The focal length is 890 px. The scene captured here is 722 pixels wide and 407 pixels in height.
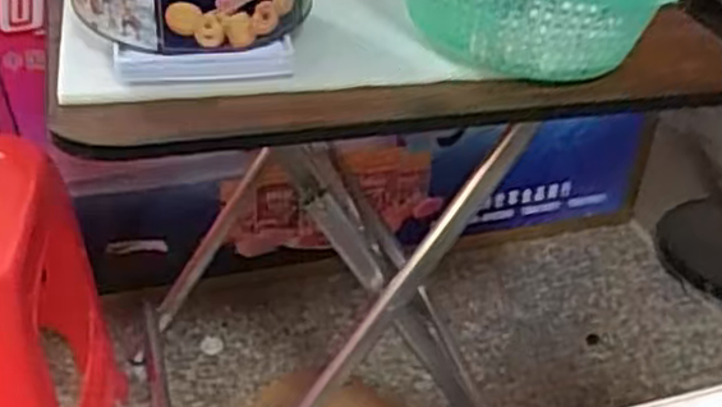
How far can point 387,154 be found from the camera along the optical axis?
1489mm

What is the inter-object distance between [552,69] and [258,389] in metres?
0.817

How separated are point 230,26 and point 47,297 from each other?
73.3 cm

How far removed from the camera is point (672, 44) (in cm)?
79.1

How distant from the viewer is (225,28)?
0.650m

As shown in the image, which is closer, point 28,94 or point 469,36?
point 469,36

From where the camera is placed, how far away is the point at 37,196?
1.156m

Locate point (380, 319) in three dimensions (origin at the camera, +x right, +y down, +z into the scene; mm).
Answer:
(20, 118, 914)

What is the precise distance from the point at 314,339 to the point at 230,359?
0.477 feet

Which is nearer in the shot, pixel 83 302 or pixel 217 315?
pixel 83 302

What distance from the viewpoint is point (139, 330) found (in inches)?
54.74

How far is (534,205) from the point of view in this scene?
1.677 m

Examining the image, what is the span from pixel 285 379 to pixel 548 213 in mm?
632

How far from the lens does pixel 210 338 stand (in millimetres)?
1448

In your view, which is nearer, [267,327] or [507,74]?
[507,74]

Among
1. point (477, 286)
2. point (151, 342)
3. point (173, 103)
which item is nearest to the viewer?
point (173, 103)

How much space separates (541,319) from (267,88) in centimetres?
99.5

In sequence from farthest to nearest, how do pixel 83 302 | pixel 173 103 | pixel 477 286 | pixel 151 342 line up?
pixel 477 286 → pixel 151 342 → pixel 83 302 → pixel 173 103

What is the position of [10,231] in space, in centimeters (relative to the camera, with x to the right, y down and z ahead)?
(-43.6, 3.4, 111.4)

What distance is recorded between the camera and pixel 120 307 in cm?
144.6

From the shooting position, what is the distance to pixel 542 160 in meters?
1.626

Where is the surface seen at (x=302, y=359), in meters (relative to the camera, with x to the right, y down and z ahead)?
(-0.096, 0.254, 1.472)

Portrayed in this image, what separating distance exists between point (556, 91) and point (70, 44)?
0.382m
